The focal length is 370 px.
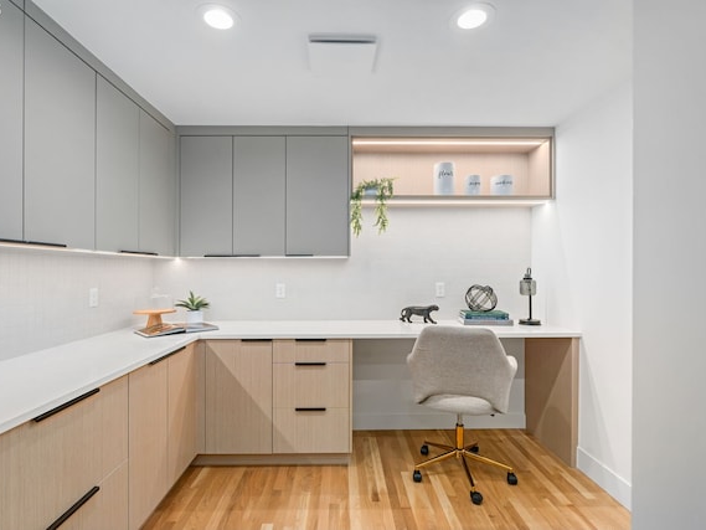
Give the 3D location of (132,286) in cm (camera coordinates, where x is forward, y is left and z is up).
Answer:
(263, 160, -15)

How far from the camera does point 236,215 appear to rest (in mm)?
2769

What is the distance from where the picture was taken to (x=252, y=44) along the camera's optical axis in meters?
1.75

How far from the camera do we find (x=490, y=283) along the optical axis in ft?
10.3

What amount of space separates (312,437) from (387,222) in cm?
169

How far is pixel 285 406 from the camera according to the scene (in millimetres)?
2368

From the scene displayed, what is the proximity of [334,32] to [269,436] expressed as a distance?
2.30 m

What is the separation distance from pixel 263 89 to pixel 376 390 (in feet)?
7.81

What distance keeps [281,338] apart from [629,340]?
6.50 feet

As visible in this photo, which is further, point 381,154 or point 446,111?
point 381,154

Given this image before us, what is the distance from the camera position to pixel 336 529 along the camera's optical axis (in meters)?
1.83

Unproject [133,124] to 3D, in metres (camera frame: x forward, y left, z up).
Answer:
(2.22, 1.34, 0.85)

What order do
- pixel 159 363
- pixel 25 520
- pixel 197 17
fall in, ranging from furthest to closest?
pixel 159 363 → pixel 197 17 → pixel 25 520

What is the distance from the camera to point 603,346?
2247 mm

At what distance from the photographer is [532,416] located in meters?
3.00

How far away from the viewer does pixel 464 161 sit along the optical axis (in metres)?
3.15

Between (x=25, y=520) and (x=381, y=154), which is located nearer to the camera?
(x=25, y=520)

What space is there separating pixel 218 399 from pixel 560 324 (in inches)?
95.2

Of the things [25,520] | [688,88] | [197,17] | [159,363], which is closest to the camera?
[688,88]

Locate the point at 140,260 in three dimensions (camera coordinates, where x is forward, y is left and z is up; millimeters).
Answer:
(2755, 1607, 37)

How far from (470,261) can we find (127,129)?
264cm

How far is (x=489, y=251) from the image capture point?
315cm

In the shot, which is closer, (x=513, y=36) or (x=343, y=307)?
(x=513, y=36)
